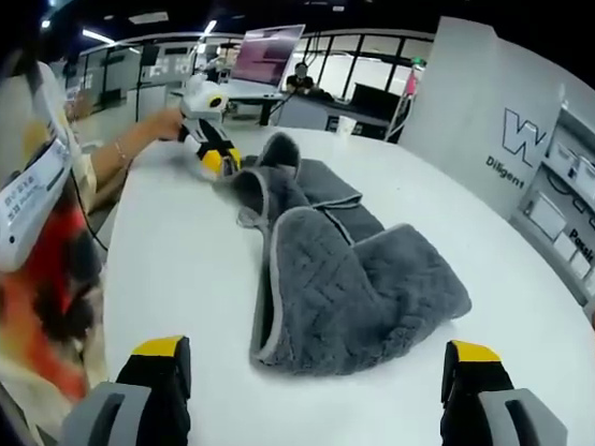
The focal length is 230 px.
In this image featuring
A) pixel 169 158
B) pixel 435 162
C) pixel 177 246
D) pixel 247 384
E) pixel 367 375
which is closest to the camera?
pixel 247 384

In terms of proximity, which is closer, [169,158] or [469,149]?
[169,158]

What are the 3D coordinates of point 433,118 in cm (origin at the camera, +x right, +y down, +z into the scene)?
(159.0, -129.1, 215.9)

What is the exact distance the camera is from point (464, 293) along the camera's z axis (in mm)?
206

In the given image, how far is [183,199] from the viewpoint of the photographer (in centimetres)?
31.8

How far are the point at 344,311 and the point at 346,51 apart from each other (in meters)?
5.21

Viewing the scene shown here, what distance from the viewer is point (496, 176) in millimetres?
1740

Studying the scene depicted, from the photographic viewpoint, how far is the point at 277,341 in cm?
14.4

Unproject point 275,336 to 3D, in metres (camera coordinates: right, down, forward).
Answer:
(-0.016, 0.080, 0.147)

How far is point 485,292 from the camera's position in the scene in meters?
0.28

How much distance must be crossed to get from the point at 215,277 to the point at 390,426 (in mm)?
221

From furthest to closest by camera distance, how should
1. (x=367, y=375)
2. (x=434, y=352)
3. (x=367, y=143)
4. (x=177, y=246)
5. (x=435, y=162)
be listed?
(x=435, y=162) > (x=367, y=143) > (x=177, y=246) > (x=434, y=352) > (x=367, y=375)

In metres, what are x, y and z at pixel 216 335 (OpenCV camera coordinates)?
(-0.071, 0.095, 0.170)

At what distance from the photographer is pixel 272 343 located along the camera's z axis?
0.478 ft

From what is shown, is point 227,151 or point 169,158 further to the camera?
point 169,158

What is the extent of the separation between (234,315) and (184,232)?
0.444 ft

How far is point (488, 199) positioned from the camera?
187.2cm

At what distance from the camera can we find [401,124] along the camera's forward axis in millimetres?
2431

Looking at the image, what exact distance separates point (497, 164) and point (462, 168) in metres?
0.46

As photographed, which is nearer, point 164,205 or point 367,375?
point 367,375

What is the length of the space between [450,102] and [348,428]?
297.4 cm

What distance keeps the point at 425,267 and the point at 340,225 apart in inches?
5.28

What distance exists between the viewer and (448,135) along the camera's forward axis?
2092 millimetres
